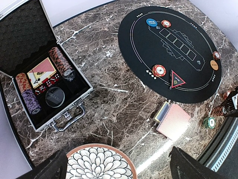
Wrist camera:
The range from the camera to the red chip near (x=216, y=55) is 17 in.
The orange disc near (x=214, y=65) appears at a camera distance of 17 in.
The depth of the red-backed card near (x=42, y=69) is 14 in.
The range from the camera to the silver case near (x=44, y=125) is 12 in.
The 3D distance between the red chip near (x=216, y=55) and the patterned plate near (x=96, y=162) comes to 25 in.
